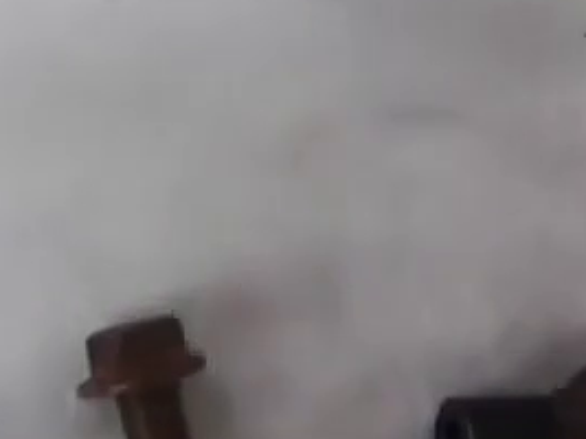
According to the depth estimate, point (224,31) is 0.189 meters from the camera.
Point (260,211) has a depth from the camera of 0.185 meters.
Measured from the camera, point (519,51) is 0.197 meters away.
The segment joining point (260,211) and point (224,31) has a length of 0.032 meters.
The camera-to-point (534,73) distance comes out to 0.197 meters.
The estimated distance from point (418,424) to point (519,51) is 0.068 meters.
